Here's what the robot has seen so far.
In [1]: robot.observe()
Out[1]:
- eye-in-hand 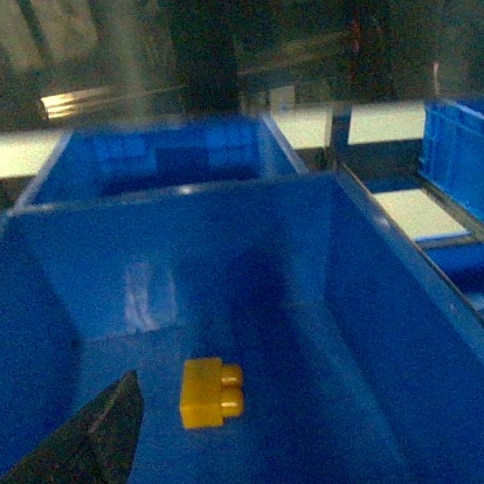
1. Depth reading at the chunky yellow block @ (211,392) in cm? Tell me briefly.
The depth of the chunky yellow block @ (211,392) is 46.6 centimeters.
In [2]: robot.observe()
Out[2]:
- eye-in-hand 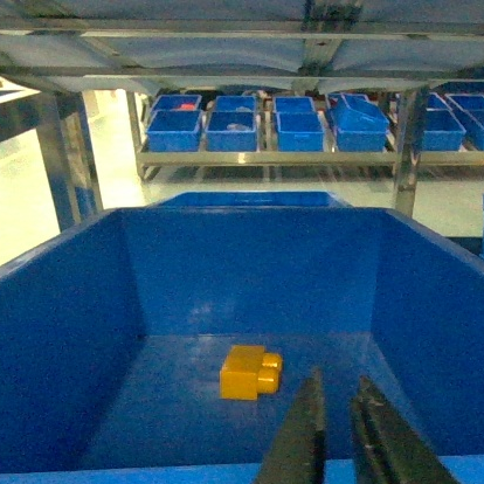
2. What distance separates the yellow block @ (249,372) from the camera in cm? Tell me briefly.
The range from the camera to the yellow block @ (249,372) is 47.8 centimeters.
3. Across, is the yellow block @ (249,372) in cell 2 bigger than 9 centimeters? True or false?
False
